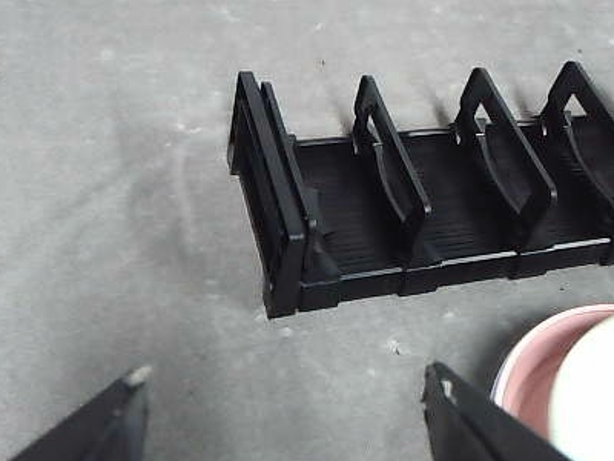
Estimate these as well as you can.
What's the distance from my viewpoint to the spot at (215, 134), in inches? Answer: 18.5
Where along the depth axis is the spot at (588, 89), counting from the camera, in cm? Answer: 44.1
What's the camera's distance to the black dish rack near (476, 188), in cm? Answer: 45.8
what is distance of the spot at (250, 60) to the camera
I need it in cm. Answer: 52.0
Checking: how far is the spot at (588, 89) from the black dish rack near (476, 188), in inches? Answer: 3.6
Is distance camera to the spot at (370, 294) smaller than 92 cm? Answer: yes
